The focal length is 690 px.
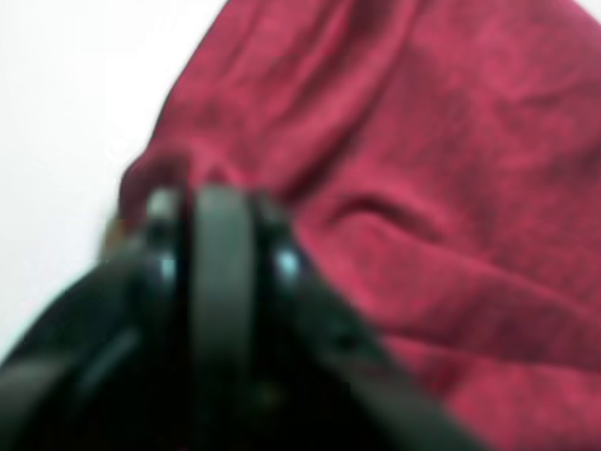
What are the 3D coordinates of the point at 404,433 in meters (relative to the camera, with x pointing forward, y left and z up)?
(0.071, -0.010, -0.021)

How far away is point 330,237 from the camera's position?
14.9 centimetres

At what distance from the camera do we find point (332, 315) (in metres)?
0.094

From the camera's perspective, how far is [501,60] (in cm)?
17.6

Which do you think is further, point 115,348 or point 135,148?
point 135,148

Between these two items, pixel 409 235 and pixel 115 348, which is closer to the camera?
pixel 115 348

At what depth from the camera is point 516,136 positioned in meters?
0.167

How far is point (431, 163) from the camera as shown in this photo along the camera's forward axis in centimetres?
16.2

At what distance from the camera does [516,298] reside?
147 mm

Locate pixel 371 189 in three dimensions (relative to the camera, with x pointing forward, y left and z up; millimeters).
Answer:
(156, -15, 8)

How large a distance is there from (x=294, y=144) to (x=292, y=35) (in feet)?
0.112

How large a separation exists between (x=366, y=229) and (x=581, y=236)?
0.047 meters

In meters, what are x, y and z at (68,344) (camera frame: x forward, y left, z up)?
(0.082, 0.029, -0.015)

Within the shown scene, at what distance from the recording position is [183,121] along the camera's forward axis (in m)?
0.156

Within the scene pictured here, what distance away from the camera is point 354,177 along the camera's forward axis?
0.156 m

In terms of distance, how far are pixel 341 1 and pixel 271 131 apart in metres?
0.044

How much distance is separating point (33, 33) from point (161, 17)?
3.1 centimetres

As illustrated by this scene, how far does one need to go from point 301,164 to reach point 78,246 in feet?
0.168

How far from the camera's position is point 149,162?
0.149 meters

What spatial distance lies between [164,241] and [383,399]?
0.147ft
